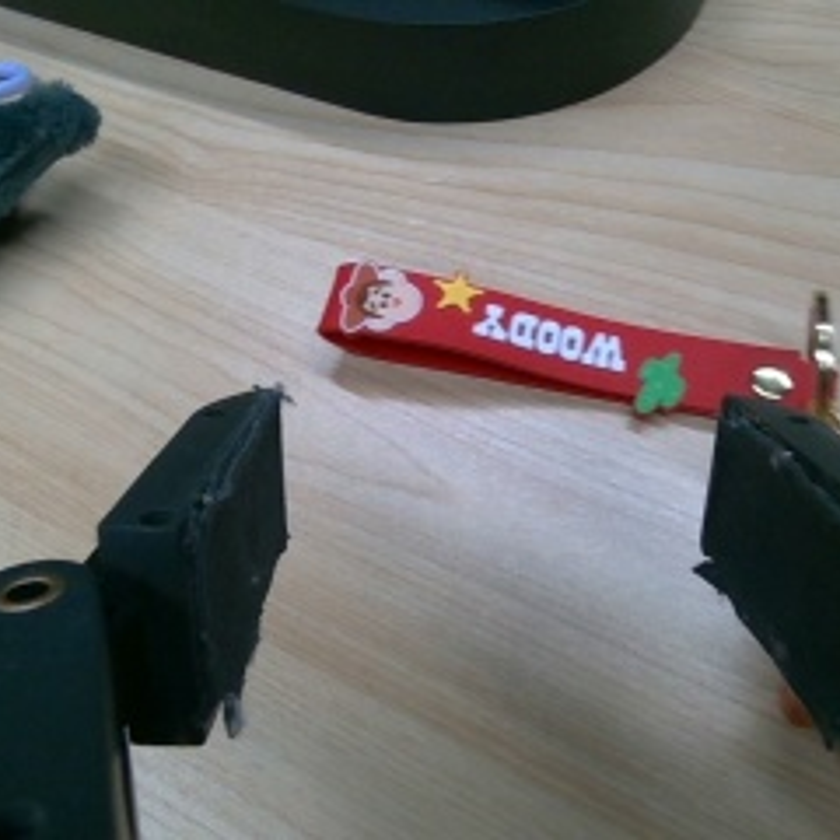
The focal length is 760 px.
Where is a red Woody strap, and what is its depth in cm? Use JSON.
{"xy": [435, 323], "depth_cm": 16.0}
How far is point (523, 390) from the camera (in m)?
0.17
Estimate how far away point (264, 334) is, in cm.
18.1
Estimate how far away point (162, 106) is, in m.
0.23
